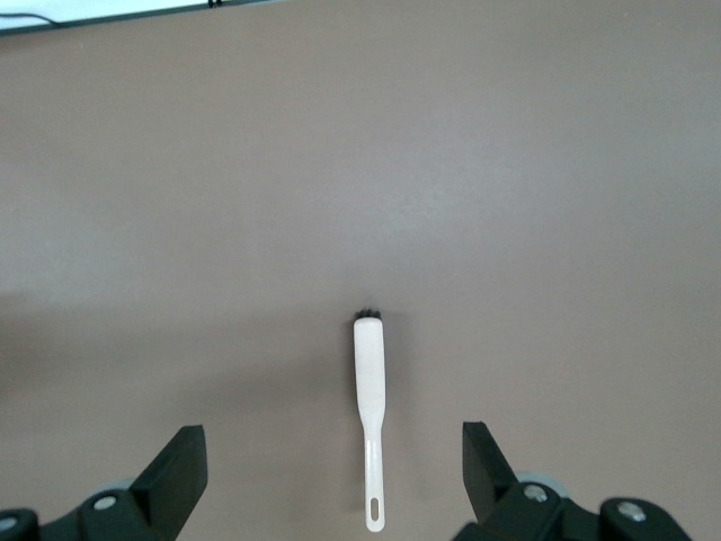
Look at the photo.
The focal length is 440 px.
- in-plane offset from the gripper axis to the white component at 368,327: 22 millimeters right, 62 millimeters down
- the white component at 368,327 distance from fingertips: 419 millimeters
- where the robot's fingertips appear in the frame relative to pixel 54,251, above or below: below
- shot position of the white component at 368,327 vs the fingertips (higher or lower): higher
